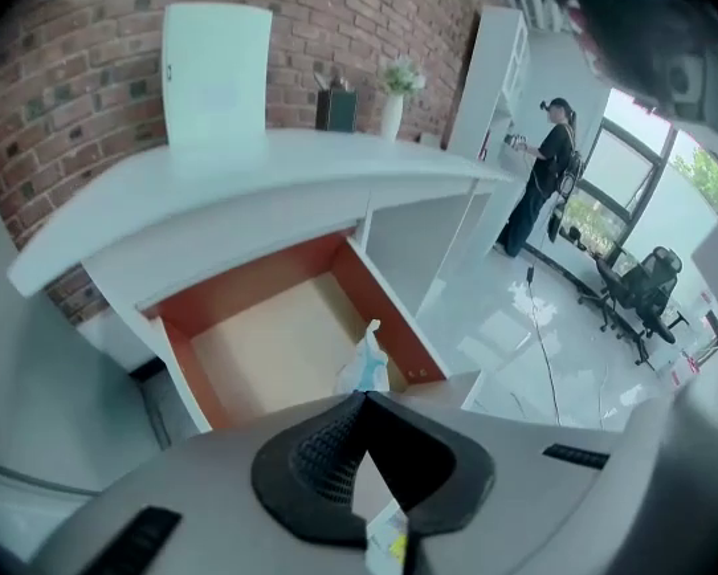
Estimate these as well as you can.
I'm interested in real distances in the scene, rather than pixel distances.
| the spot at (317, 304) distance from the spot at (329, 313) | 2.5 centimeters |
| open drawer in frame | yes |
